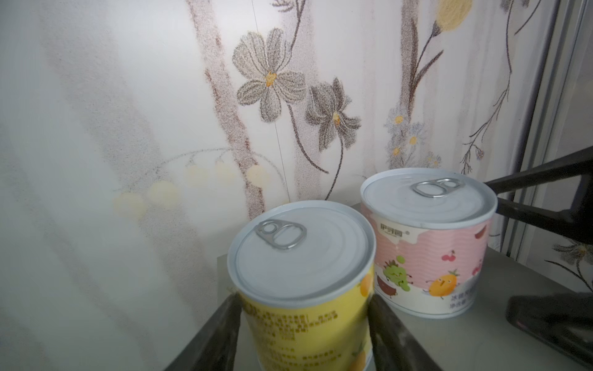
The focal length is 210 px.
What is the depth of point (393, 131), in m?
0.367
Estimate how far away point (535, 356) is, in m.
0.102
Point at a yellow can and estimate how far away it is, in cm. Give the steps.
Position in the image: (301, 257)
Edges: (235, 285), (373, 285)
Size in the image = 373 - 235 = 138 px
Physical size ≈ 5.9 cm
Distance from the camera = focal length · physical size / size in the image = 210 · 5.9 / 138 = 9.0 cm
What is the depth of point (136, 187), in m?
0.244
